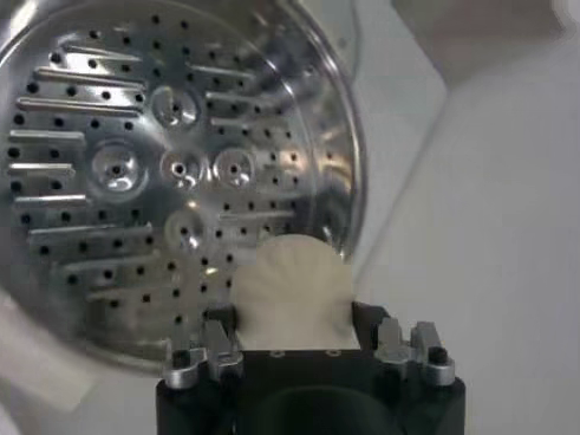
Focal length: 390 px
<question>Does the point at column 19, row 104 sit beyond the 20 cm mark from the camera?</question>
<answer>yep</answer>
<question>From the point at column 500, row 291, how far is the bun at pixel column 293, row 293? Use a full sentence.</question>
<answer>The distance separating the point at column 500, row 291 and the bun at pixel column 293, row 293 is roughly 34.7 cm.</answer>
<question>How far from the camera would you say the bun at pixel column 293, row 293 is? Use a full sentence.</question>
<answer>The estimated depth of the bun at pixel column 293, row 293 from the camera is 22.5 cm.</answer>
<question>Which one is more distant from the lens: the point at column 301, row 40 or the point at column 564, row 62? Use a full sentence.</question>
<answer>Comparing how far the point at column 301, row 40 and the point at column 564, row 62 are from the camera, the farther is the point at column 564, row 62.</answer>
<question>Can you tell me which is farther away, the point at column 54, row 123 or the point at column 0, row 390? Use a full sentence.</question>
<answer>Between the point at column 54, row 123 and the point at column 0, row 390, the one lying at greater depth is the point at column 0, row 390.</answer>
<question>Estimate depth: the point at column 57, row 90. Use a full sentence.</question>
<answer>Judging by eye, the point at column 57, row 90 is 28.1 cm from the camera.</answer>
